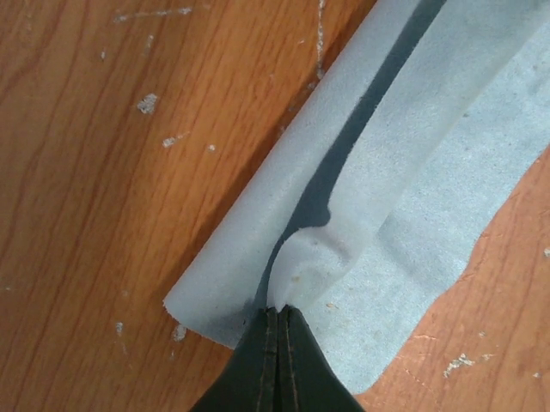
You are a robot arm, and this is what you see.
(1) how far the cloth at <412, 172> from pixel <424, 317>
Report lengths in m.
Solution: 0.045 metres.
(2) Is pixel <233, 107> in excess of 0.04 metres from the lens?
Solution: Yes.
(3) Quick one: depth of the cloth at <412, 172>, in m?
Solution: 0.093 metres.
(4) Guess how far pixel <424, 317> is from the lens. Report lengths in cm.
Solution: 10.1 centimetres.
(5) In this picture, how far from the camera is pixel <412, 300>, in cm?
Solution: 9.9 centimetres.
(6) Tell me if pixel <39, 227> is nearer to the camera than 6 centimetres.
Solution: No.
